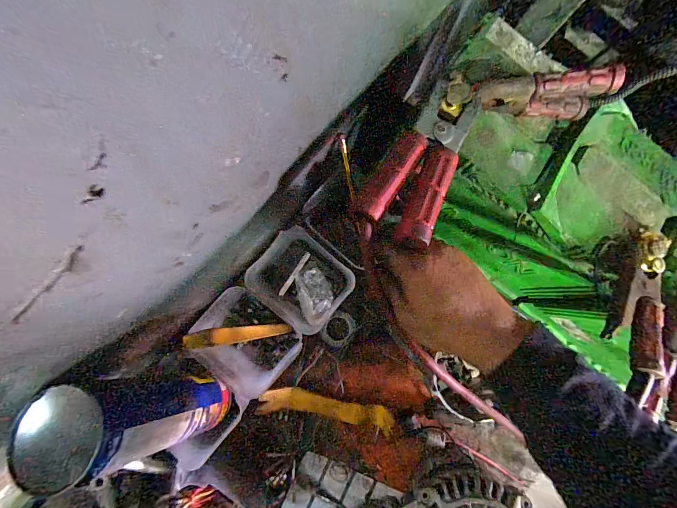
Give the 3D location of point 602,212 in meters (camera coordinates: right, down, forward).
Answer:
(0.272, -0.043, 0.341)

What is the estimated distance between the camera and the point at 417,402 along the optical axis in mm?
424

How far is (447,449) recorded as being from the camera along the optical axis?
0.42m

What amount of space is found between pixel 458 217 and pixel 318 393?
0.941 feet

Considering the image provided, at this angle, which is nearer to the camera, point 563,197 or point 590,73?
point 590,73

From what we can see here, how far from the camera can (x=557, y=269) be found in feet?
1.24

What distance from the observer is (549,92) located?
29.6 centimetres

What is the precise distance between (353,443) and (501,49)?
1.619 feet

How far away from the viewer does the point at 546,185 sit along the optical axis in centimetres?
32.7

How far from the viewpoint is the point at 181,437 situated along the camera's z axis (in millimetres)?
306

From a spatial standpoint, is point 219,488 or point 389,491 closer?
point 219,488

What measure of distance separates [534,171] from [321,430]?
394 millimetres

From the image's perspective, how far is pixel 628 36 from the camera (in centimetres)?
30.7

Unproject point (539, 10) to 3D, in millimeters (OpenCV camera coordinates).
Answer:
(207, -251, 341)

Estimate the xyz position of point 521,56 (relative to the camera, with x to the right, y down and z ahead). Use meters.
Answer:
(0.193, -0.209, 0.350)

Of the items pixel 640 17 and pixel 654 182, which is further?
pixel 654 182

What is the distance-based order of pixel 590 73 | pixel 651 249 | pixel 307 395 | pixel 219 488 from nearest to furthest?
pixel 590 73 < pixel 651 249 < pixel 219 488 < pixel 307 395

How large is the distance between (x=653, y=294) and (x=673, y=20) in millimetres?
237

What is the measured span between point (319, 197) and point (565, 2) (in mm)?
307

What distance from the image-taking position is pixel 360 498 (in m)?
0.43

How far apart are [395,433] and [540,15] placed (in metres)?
0.51

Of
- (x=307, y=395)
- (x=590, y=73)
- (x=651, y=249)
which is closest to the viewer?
(x=590, y=73)

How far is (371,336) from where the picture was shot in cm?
43.7
